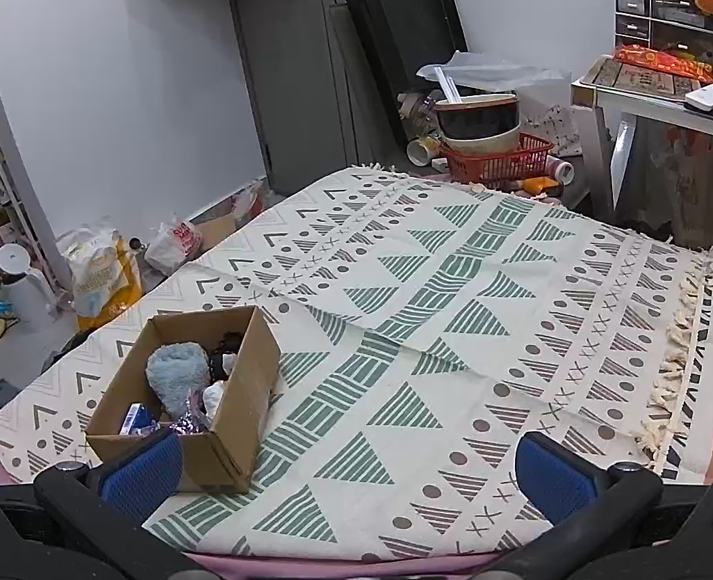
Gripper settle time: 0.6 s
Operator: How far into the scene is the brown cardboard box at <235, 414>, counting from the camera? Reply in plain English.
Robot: The brown cardboard box at <235, 414> has a depth from the camera of 47.4 centimetres.
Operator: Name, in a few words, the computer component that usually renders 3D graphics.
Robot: The graphics card (GPU).
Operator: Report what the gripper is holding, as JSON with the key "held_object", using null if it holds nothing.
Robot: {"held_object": null}
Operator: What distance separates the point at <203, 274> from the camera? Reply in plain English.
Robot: Seen from the camera, the point at <203, 274> lies at a depth of 82.2 centimetres.
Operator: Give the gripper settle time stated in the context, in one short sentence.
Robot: The gripper settle time is 0.6 s.
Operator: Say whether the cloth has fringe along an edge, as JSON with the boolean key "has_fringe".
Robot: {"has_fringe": true}
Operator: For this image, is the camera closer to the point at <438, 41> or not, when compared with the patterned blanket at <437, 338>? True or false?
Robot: False
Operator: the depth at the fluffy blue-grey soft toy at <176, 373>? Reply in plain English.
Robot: Along the camera's viewing axis, the fluffy blue-grey soft toy at <176, 373> is 54.6 centimetres out.
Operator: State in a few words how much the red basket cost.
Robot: Can't tell from the photo.
